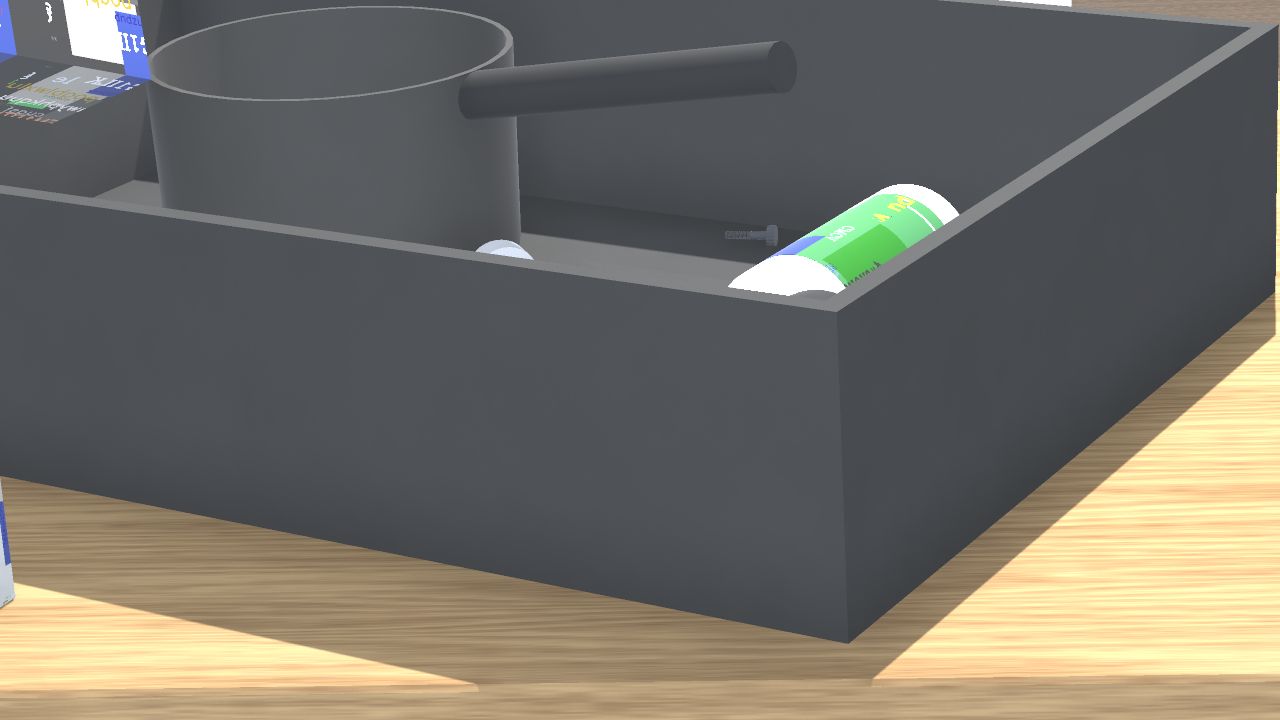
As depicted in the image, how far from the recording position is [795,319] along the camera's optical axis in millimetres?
1104

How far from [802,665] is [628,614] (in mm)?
76

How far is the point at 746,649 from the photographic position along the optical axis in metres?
1.135

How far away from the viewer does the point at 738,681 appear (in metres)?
1.113

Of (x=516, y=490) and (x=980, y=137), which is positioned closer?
(x=516, y=490)

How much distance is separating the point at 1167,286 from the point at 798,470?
28.0 centimetres

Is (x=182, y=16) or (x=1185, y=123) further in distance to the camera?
(x=182, y=16)

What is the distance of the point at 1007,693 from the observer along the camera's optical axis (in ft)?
3.622

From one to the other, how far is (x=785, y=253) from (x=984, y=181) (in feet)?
0.600

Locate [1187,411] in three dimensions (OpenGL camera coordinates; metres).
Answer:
(0.218, -0.020, -1.324)

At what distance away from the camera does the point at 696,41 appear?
155.8 cm

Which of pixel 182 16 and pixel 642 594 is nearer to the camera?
pixel 642 594

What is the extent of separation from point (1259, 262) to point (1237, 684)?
373 millimetres

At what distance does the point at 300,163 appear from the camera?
1.461m

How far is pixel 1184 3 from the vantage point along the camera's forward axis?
5.746 meters

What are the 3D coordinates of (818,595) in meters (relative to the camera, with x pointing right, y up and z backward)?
(0.061, -0.080, -1.135)

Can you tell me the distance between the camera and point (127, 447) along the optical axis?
128.5cm

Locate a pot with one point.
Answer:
(395, 139)
